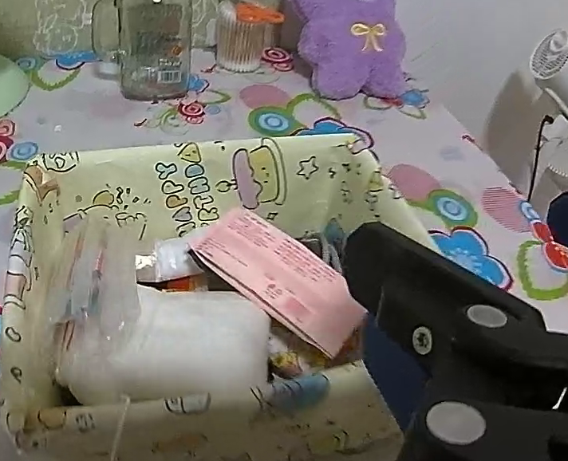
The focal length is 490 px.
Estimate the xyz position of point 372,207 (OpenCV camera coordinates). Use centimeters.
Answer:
(5.0, -1.2, 27.3)

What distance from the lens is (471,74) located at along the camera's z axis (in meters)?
0.77

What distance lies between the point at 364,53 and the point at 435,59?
0.28 metres

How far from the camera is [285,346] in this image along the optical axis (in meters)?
0.25

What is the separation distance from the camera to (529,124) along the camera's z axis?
0.91m

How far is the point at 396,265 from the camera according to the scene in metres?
0.10

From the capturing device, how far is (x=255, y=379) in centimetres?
19.9

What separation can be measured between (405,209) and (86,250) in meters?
0.16

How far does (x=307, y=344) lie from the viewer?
9.83 inches

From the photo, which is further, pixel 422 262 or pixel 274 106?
pixel 274 106

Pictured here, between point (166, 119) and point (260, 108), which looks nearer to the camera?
point (166, 119)

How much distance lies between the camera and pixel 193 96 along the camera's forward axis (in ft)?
1.63

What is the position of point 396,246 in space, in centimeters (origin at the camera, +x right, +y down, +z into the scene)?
(2.4, 0.4, 10.1)

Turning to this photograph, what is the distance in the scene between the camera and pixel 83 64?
524 millimetres

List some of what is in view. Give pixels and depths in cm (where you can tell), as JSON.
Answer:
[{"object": "clear plastic sleeve", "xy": [96, 270]}, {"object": "white padded pack", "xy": [176, 347], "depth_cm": 19.9}]

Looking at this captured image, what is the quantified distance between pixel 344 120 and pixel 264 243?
11.31 inches

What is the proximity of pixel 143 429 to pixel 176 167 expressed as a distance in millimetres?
153

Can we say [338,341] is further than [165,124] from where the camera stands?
No
